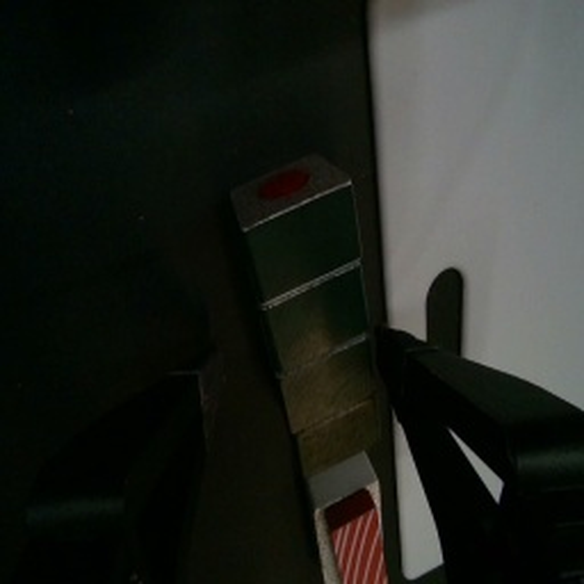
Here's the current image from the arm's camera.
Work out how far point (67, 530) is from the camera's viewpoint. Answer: 0.068 m
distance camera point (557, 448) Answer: 0.073 m
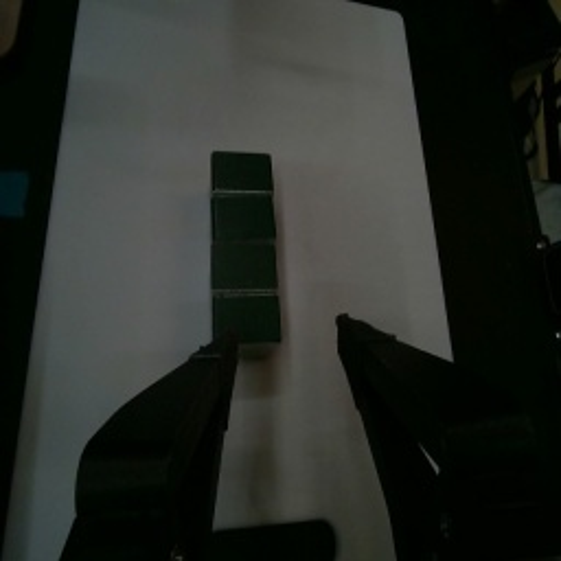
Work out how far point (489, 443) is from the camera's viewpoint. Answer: 0.072 m
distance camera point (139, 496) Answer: 0.069 m
